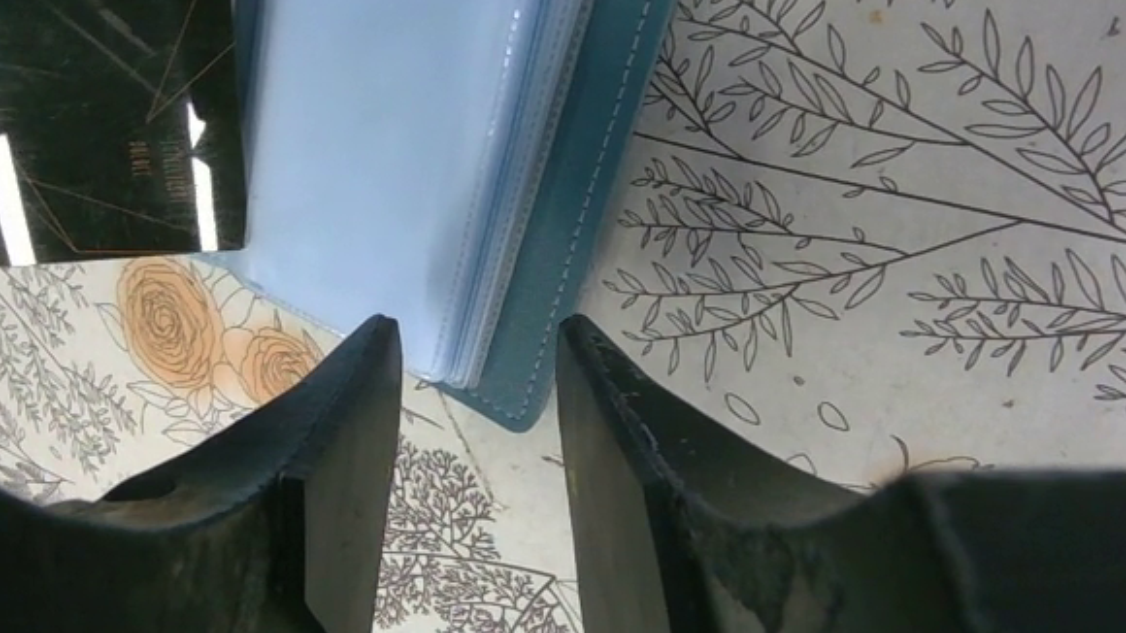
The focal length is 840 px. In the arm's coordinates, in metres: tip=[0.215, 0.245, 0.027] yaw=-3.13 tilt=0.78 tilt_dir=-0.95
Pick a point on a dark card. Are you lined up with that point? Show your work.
Dark card: at (82, 37)
Spot straight below the gripper: (521, 304)
Offset right in the picture ≈ -0.069 m
Offset up in the picture ≈ 0.052 m
Picture right, in the arm's axes = (cos(yaw), sin(yaw)) = (cos(-3.13), sin(-3.13)) = (-1.000, -0.012)
Picture up, in the arm's axes = (-sin(yaw), cos(yaw)) = (0.012, -1.000)
Move = offset right × picture right + offset up × picture up = -0.069 × (-1.000, -0.012) + 0.052 × (0.012, -1.000) = (0.070, -0.051) m
Goal = tip + move = (0.215, 0.245) + (0.070, -0.051) = (0.285, 0.194) m
Length of the move = √(0.070² + (-0.051)²) = 0.087 m
Lined up (within 0.02 m)? 0.087 ≥ 0.02, so no
